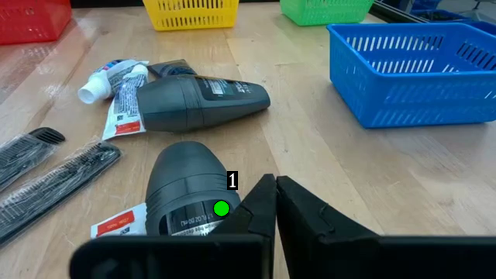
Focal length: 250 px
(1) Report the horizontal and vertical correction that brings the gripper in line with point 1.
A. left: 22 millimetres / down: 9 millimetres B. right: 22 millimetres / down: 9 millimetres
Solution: A
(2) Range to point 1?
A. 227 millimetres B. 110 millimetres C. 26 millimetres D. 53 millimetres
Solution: B
